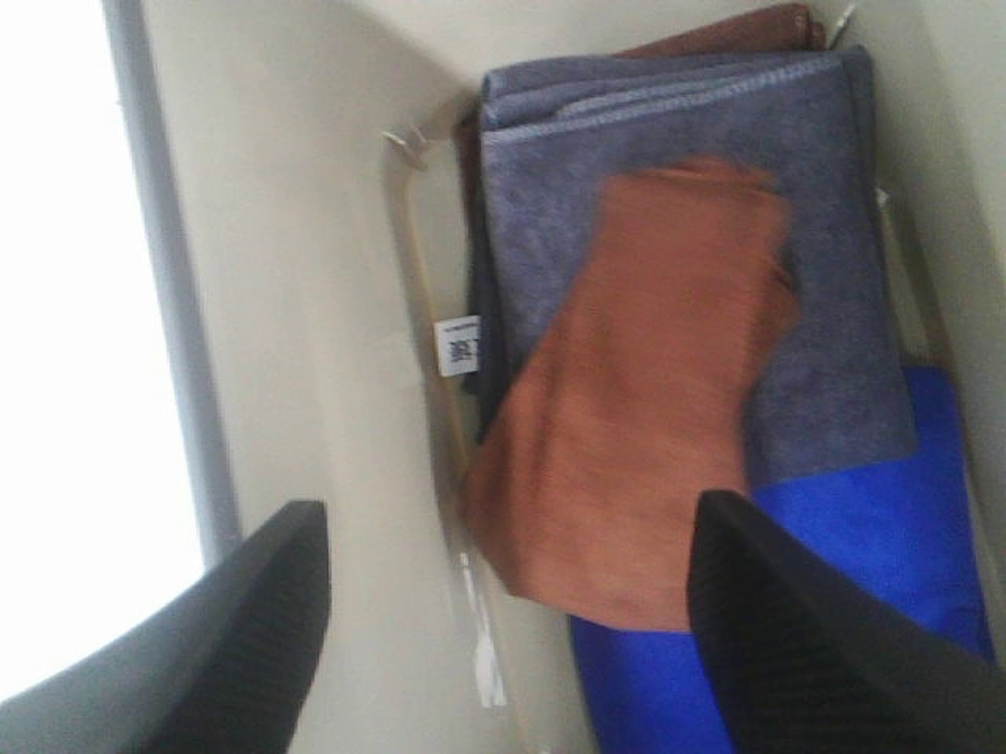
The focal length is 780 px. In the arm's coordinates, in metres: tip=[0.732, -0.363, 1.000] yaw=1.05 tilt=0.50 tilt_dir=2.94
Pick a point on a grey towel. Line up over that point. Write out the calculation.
Grey towel: at (678, 140)
Going straight down, the gripper lands at: (573, 480)
Gap right in the image ≈ 0.044 m
Gap up in the image ≈ 0.140 m
Image right, in the arm's axes = (cos(yaw), sin(yaw)) = (cos(1.05), sin(1.05)) = (0.498, 0.867)
Image up, in the arm's axes = (-sin(yaw), cos(yaw)) = (-0.867, 0.498)
Move = gap right · image right + gap up · image up = 0.044 · (0.498, 0.867) + 0.140 · (-0.867, 0.498) = (-0.099, 0.108) m
New position = tip + move = (0.732, -0.363) + (-0.099, 0.108) = (0.633, -0.255) m
Length of the move = √((-0.099)² + 0.108²) = 0.147 m
Already lined up (within 0.02 m)? 0.147 ≥ 0.02, so no
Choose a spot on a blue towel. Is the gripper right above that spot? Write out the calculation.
Blue towel: at (893, 534)
Going straight down, the gripper lands at: (573, 480)
Gap right in the image ≈ 0.117 m
Gap up in the image ≈ -0.018 m
Image right, in the arm's axes = (cos(yaw), sin(yaw)) = (cos(1.05), sin(1.05)) = (0.498, 0.867)
Image up, in the arm's axes = (-sin(yaw), cos(yaw)) = (-0.867, 0.498)
Move = gap right · image right + gap up · image up = 0.117 · (0.498, 0.867) + (-0.018) · (-0.867, 0.498) = (0.074, 0.092) m
New position = tip + move = (0.732, -0.363) + (0.074, 0.092) = (0.806, -0.271) m
Length of the move = √(0.074² + 0.092²) = 0.118 m
Lined up (within 0.02 m)? 0.118 ≥ 0.02, so no
